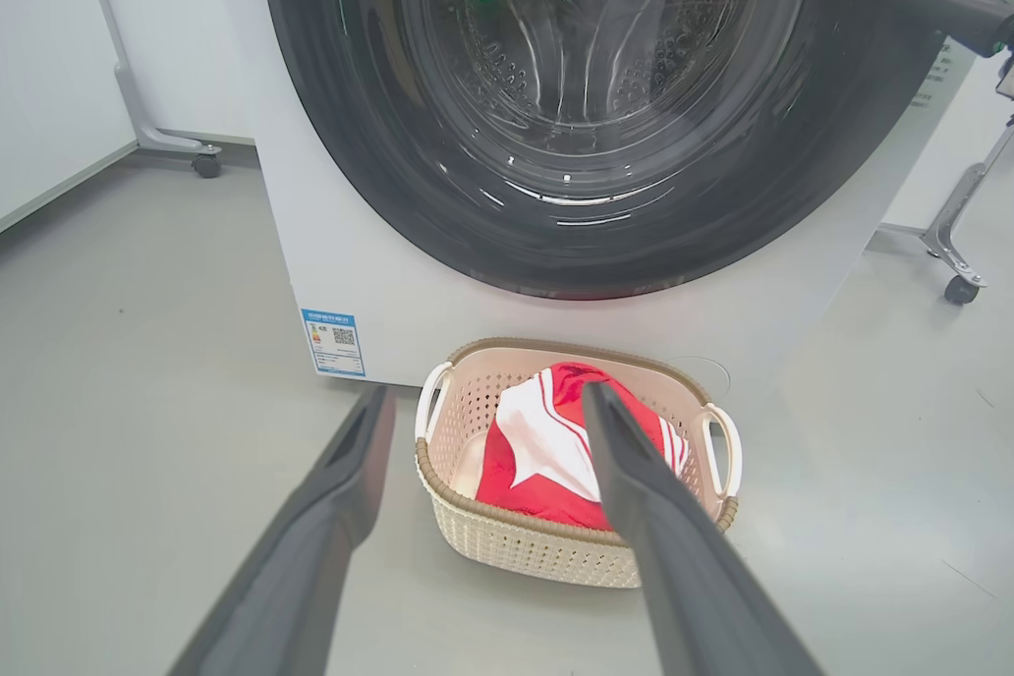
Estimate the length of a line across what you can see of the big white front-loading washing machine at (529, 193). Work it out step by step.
Real span: about 58.0 cm
Edges: (268, 193), (893, 193)
Span in the image = 893 - 268 = 625 px
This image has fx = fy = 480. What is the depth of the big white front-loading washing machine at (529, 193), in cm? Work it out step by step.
Distance = focal length * real span / span in the image = 480 * 58.0 / 625 = 44.5 cm
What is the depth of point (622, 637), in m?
0.456
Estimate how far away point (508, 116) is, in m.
0.436
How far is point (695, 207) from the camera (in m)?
0.403
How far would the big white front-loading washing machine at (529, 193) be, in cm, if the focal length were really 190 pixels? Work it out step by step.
Distance = focal length * real span / span in the image = 190 * 58.0 / 625 = 17.6 cm
